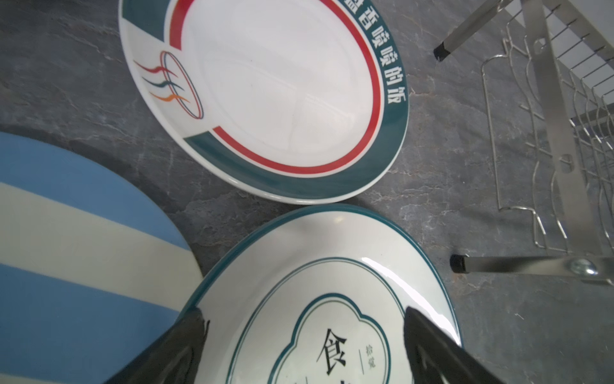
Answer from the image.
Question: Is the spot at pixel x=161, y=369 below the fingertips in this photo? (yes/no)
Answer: yes

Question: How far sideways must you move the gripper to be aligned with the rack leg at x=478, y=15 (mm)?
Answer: 179 millimeters to the right

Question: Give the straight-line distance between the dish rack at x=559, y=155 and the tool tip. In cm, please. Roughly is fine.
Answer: 21 centimeters

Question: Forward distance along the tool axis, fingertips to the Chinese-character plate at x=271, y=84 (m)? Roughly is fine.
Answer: 0.11 meters

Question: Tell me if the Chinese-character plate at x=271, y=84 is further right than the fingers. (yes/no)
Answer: no

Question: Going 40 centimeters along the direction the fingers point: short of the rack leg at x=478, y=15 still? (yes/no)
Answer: no

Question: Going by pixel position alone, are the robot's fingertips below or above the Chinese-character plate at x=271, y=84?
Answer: below

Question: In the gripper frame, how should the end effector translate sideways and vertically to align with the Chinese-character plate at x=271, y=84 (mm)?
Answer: 22 millimeters to the left, 85 millimeters up

